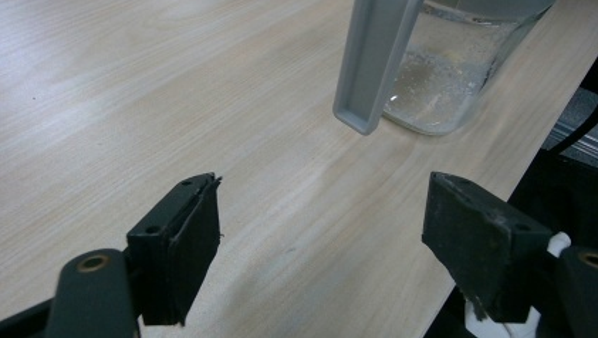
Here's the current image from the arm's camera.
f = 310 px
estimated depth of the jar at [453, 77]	141 millimetres
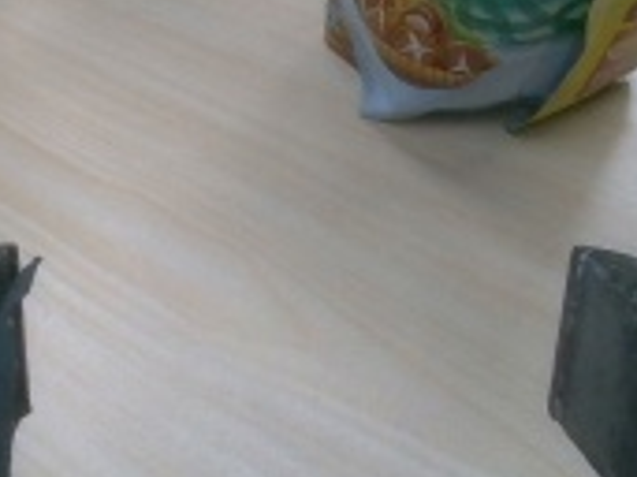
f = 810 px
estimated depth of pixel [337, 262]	196 millimetres
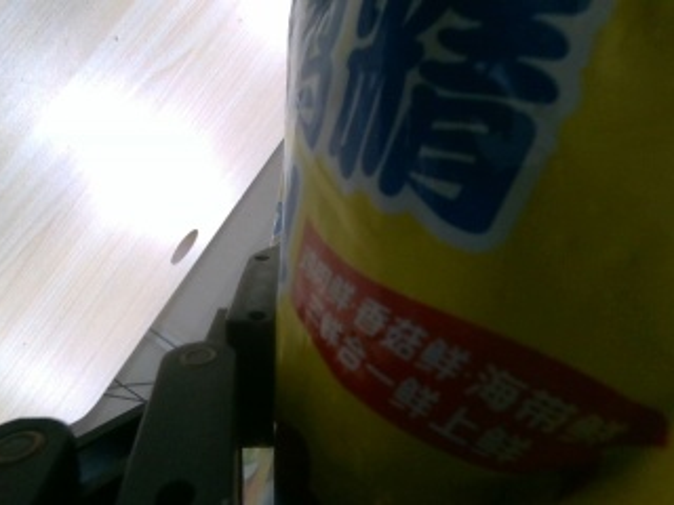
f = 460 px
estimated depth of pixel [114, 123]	289 millimetres
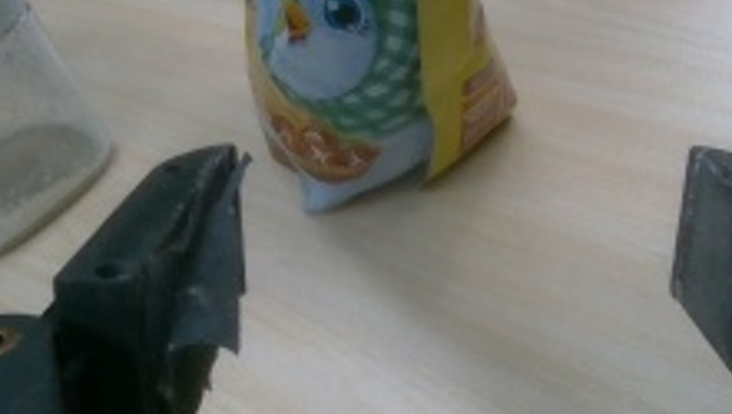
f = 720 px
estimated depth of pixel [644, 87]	238 millimetres
